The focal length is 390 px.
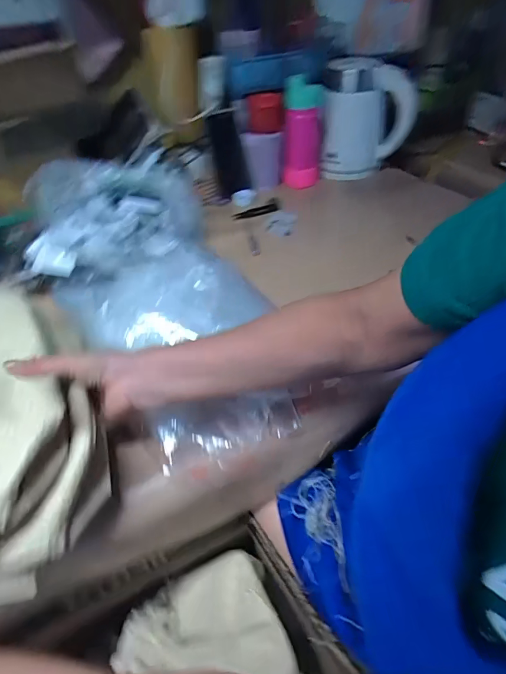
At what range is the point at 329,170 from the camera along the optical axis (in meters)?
0.888

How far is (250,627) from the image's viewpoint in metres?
0.538

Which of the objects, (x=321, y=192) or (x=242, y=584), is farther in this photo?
(x=321, y=192)

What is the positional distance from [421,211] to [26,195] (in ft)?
2.533

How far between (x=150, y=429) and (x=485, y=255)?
35.9 cm

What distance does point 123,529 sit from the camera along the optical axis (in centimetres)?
40.3

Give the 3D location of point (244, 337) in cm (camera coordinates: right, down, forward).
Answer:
(-0.8, 0.0, 37.3)

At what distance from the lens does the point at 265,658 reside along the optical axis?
514mm

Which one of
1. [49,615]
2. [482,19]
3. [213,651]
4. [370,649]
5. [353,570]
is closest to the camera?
[370,649]

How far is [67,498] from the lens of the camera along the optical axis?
0.324 meters

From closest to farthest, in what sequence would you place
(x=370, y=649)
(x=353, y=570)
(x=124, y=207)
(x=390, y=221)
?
1. (x=370, y=649)
2. (x=353, y=570)
3. (x=124, y=207)
4. (x=390, y=221)

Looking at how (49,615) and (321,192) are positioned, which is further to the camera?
(321,192)

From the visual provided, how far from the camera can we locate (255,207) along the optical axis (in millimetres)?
821

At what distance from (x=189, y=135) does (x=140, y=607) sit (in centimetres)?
83.0

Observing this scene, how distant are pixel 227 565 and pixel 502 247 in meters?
0.551

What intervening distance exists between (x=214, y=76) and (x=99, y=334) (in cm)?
67.2

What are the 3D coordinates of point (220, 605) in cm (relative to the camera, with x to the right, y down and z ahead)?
(-4.6, 38.1, 55.3)

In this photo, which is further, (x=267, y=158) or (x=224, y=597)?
(x=267, y=158)

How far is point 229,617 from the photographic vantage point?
547 mm

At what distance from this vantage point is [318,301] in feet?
1.196

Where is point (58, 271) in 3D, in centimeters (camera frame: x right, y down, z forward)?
(-29.6, -9.9, 59.6)

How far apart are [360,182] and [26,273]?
717mm

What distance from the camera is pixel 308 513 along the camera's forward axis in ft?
1.487
